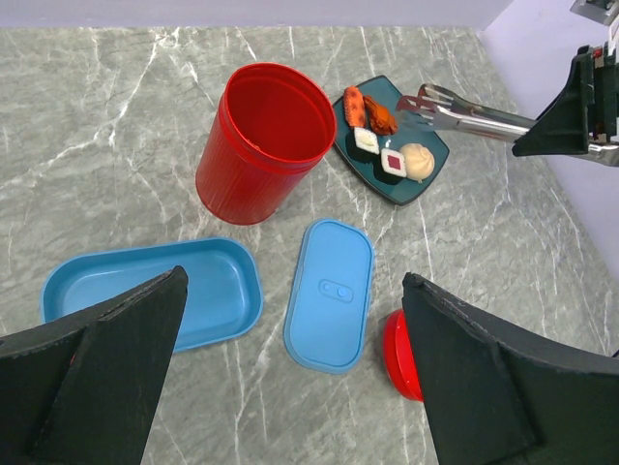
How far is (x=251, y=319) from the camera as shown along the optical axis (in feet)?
1.289

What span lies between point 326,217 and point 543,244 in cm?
44.1

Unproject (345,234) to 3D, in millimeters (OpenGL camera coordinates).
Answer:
(49, 0, -499)

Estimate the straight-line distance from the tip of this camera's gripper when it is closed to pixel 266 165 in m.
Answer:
0.194

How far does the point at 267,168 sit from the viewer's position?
328mm

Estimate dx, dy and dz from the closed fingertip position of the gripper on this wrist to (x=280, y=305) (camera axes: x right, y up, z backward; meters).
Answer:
(-0.026, -0.064, -0.288)

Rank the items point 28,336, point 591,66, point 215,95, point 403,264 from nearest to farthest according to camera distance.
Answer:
point 28,336, point 591,66, point 215,95, point 403,264

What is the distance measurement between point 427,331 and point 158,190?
37.5 centimetres

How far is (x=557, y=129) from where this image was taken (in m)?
0.424

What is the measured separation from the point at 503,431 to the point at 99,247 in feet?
1.296

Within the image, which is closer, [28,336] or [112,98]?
[28,336]

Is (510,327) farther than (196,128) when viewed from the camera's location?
No

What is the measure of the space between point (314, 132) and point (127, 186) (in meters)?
0.212

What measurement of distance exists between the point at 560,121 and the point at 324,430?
43.0 cm

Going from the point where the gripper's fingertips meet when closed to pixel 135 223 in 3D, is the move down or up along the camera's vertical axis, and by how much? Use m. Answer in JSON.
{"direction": "up", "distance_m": 0.030}

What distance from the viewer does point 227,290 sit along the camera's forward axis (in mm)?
412

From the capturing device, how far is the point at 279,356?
1.372 feet

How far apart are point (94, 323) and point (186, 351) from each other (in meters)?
0.314

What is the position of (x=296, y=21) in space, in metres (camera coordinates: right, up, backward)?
(-0.019, 0.338, -0.596)

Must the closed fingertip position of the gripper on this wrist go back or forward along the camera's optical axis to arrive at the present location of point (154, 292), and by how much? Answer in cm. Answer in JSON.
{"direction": "back", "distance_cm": 2.9}

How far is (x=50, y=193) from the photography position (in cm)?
37.7

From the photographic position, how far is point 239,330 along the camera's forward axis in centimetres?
39.1

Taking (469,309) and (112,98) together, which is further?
(112,98)

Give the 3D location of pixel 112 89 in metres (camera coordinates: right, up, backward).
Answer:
(-0.229, 0.170, -0.440)

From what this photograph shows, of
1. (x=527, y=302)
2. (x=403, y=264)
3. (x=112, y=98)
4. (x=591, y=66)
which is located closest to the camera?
(x=591, y=66)

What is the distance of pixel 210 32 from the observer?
1.728 ft

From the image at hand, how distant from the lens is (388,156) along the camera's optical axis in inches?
21.16
